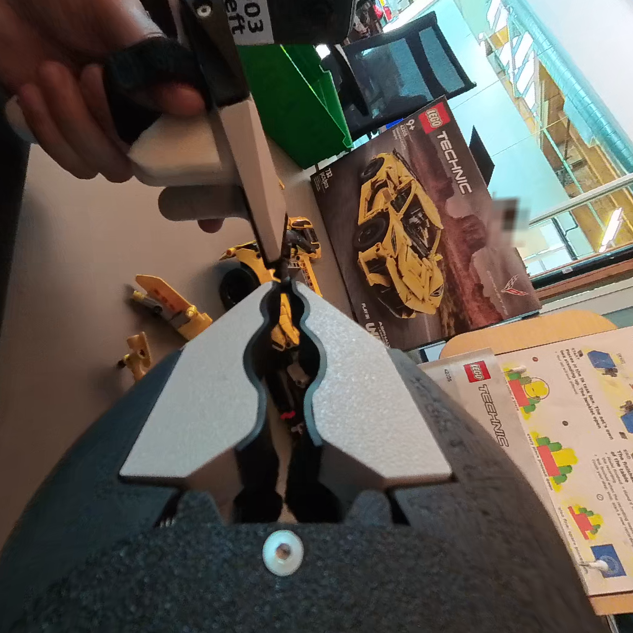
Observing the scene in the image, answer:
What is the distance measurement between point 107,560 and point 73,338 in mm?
189

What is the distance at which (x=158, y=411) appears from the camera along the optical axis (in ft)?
0.242

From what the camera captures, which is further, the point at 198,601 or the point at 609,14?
the point at 609,14

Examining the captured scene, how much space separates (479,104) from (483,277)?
503.2 centimetres

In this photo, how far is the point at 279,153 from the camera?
594mm

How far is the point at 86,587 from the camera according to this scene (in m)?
0.043

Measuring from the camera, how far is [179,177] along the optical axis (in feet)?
0.466

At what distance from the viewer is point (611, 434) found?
17.96 inches

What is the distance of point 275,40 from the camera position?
210 millimetres

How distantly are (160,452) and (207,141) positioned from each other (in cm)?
12.9

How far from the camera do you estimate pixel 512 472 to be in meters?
0.068

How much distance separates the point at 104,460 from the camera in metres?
0.063

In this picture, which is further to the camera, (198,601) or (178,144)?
(178,144)

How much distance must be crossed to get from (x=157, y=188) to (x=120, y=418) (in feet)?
0.949

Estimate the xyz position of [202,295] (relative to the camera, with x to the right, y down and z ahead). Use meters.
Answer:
(-0.108, -0.019, 0.302)

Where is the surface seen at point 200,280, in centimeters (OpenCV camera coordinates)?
(-11.1, -3.4, 30.7)

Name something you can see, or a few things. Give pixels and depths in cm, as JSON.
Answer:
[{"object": "printed set box", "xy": [422, 231], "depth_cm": 58.3}, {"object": "instruction booklet", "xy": [583, 441], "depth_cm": 45.8}]

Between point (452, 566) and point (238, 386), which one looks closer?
point (452, 566)
